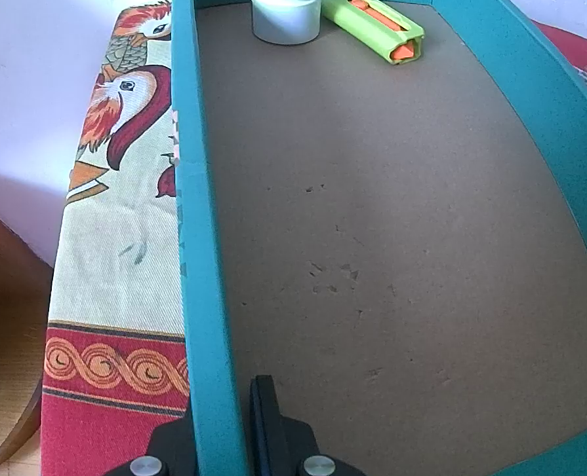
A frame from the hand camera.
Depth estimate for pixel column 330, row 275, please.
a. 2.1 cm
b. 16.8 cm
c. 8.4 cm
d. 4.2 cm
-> b
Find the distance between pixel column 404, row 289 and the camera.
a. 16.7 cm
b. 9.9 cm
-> a
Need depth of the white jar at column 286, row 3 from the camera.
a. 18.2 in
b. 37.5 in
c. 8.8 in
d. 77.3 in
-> c
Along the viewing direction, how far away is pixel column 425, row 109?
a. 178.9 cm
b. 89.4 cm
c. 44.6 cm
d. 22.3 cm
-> d
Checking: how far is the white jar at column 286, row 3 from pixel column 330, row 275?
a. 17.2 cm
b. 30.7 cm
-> a
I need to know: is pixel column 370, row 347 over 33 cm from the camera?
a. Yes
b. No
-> b
